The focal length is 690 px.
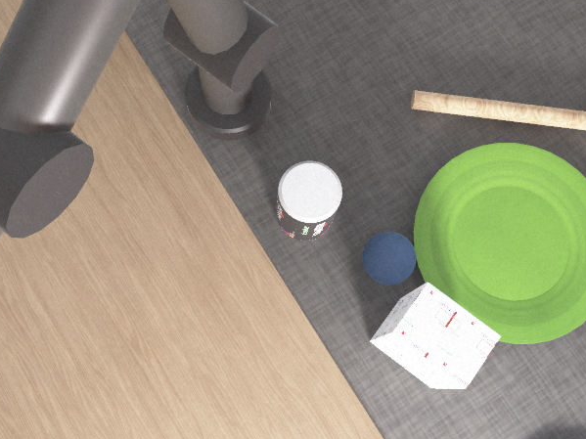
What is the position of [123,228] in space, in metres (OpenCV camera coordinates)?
(-0.431, 0.022, 1.767)

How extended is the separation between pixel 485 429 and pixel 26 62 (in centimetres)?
67.2

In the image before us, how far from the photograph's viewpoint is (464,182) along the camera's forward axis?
90.9 cm

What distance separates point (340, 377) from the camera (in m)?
1.706

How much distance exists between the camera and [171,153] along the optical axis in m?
1.819

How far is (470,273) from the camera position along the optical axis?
88.8cm

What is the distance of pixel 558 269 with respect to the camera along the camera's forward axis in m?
0.895

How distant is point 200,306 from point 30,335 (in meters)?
0.414

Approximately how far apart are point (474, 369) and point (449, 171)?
0.290 metres

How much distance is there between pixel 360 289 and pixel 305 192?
0.166m

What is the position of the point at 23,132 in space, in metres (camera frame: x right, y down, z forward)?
(-0.184, -0.060, 0.475)

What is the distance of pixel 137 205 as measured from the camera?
178.3cm

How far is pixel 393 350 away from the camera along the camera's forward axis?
0.804 m

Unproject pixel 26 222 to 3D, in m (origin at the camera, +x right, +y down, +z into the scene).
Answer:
(-0.192, 0.002, 0.502)

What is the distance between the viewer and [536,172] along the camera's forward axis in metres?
0.917

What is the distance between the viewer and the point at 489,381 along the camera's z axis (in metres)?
0.861

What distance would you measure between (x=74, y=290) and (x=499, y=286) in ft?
3.830

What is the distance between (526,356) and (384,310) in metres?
0.188
